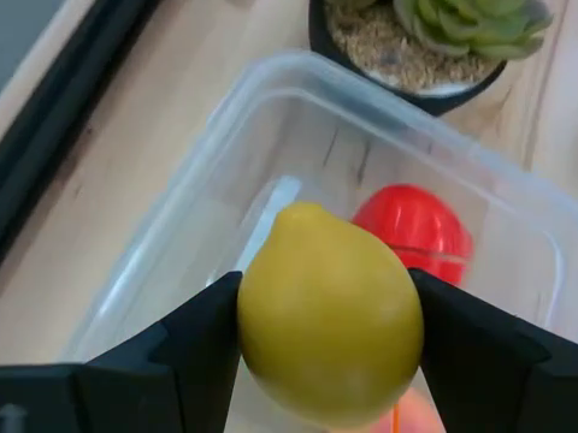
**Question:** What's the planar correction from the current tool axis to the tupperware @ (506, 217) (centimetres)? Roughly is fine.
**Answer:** 12 centimeters right, then 2 centimeters down

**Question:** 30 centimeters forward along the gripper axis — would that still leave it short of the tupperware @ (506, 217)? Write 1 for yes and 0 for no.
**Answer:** 0

